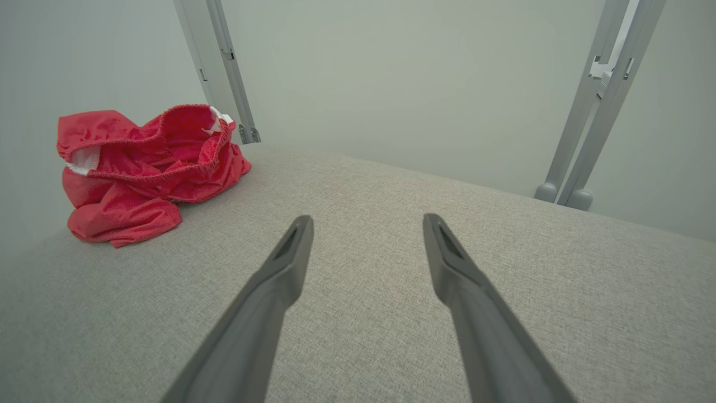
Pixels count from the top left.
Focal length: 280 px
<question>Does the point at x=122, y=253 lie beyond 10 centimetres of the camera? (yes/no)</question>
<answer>Yes.</answer>
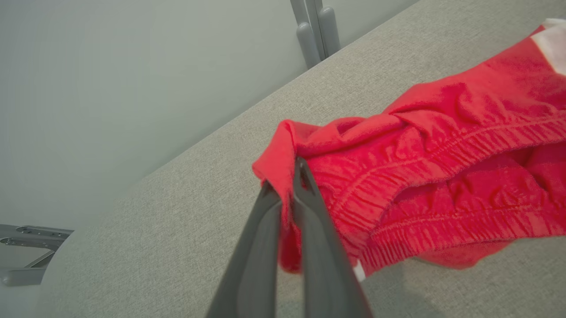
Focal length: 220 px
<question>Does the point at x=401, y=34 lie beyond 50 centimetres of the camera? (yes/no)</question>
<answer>No.</answer>
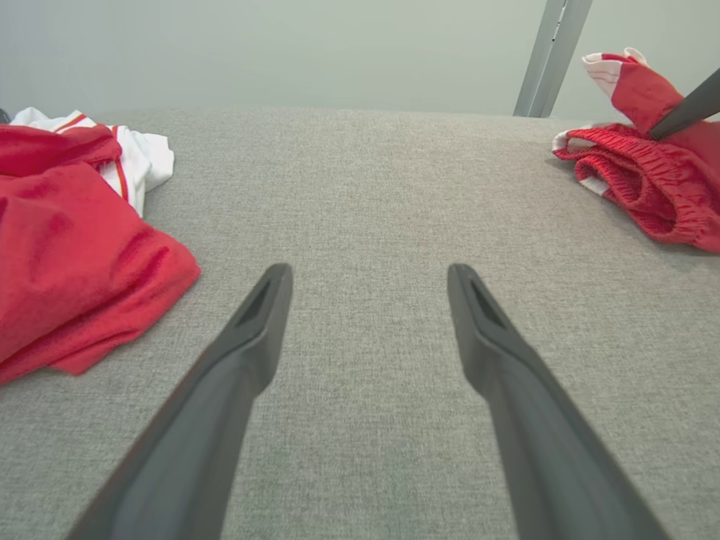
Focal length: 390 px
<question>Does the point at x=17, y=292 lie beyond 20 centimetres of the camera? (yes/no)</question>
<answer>No.</answer>
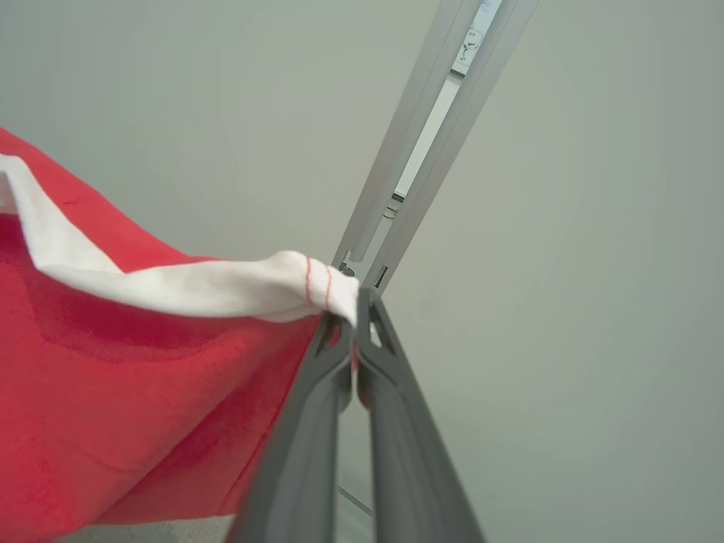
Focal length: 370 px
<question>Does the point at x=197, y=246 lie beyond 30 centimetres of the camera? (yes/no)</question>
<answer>Yes.</answer>
